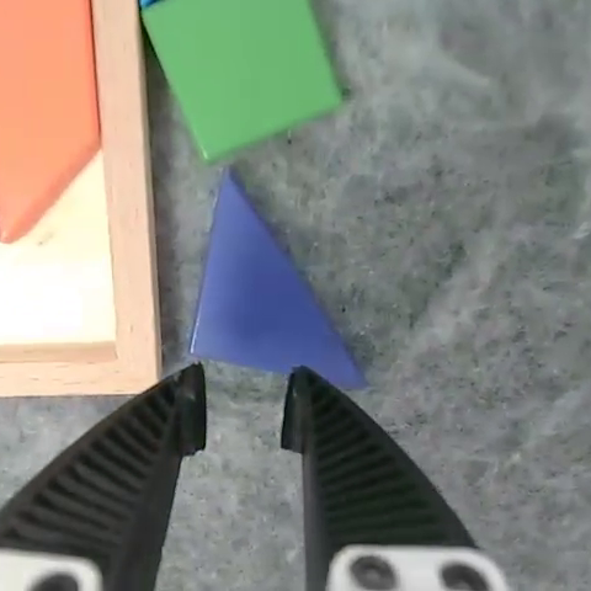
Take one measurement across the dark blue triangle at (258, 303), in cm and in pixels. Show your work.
Physical size ~ 3.4 cm
Edge pixels: (190, 349), (300, 275)
Size in pixels = sqrt((300 - 190)**2 + (349 - 275)**2) = 133 px
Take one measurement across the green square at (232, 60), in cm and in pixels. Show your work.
Physical size ~ 3.5 cm
Edge pixels: (171, 86), (316, 25)
Size in pixels = sqrt((316 - 171)**2 + (86 - 25)**2) = 157 px
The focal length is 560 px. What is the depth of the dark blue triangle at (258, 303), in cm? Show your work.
Distance from the camera = focal length * physical size / size in pixels = 560 * 3.4 / 133 = 14.3 cm
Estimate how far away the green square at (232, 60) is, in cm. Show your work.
Distance from the camera = focal length * physical size / size in pixels = 560 * 3.5 / 157 = 12.5 cm
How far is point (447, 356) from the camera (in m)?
0.151
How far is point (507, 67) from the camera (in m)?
0.132
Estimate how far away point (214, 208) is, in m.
0.140
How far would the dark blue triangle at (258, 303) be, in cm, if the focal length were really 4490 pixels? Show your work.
Distance from the camera = focal length * physical size / size in pixels = 4490 * 3.4 / 133 = 114.8 cm
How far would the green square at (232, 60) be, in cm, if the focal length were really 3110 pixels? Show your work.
Distance from the camera = focal length * physical size / size in pixels = 3110 * 3.5 / 157 = 69.3 cm
